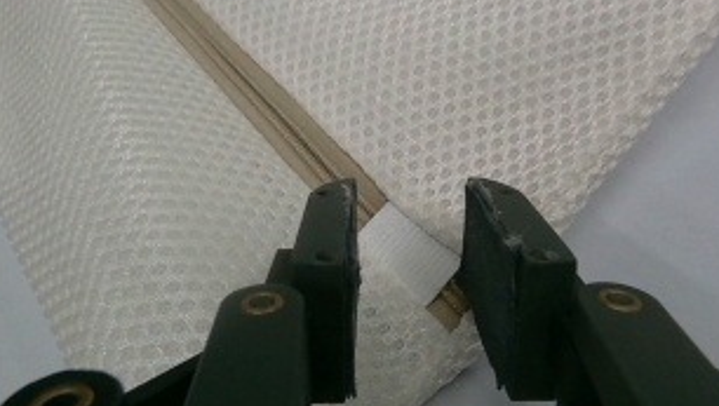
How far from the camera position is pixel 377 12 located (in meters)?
0.141

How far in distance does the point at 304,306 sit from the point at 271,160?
0.214ft

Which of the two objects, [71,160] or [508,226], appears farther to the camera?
[71,160]

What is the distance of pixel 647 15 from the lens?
0.360ft

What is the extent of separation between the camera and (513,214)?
0.081 m

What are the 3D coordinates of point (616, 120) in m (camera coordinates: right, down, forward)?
(0.053, -0.017, 0.103)

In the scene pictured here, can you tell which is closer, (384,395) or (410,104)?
(384,395)

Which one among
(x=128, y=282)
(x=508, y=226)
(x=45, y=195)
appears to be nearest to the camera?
(x=508, y=226)

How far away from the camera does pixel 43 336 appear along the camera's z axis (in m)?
0.140

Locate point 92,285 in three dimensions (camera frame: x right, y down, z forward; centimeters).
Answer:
(-5.3, 1.6, 10.3)

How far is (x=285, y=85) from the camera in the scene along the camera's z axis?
0.145 meters

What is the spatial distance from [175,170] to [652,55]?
0.107m

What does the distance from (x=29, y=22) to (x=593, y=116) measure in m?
0.172

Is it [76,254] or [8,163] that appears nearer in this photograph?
[76,254]

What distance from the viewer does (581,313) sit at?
2.57 inches

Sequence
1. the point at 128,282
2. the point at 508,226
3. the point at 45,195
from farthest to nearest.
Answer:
the point at 45,195, the point at 128,282, the point at 508,226

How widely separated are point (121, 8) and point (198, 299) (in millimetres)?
117

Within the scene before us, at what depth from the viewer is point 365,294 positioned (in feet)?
0.321

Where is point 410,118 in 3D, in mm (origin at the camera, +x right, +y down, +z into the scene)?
(12, -20, 120)

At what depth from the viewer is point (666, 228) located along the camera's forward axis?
0.375 ft

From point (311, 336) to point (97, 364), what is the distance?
49 mm

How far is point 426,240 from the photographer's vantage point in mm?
104
